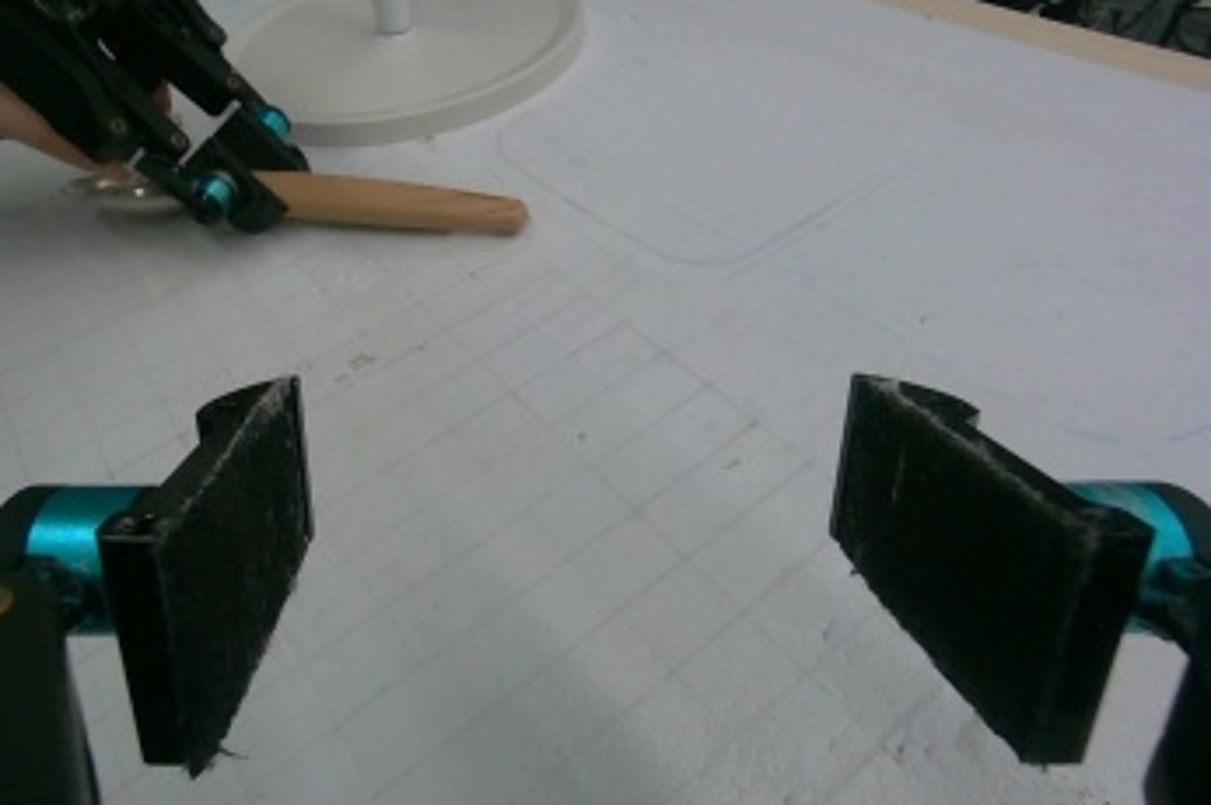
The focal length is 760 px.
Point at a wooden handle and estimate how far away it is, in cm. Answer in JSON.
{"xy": [355, 201], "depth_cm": 30.4}
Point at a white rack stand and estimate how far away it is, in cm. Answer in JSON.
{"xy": [393, 57], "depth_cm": 40.2}
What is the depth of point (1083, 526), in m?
0.06
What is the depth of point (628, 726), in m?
0.17
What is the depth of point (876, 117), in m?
0.33
